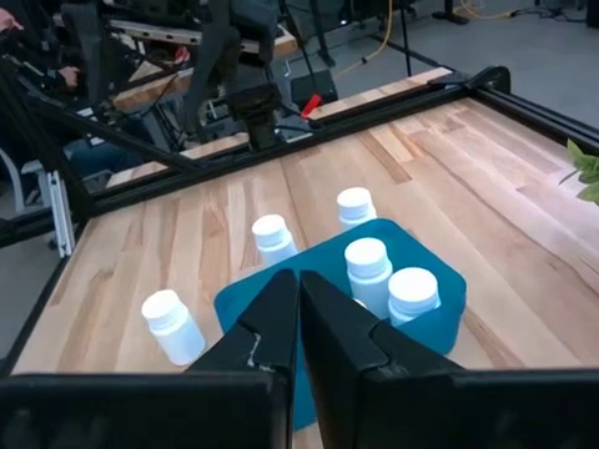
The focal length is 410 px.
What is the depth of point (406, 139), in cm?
65.4
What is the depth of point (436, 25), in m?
4.206
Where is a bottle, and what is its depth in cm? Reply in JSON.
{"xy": [175, 331], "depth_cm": 38.3}
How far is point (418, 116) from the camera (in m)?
0.707
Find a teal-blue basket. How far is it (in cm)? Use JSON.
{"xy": [431, 329], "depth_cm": 30.2}
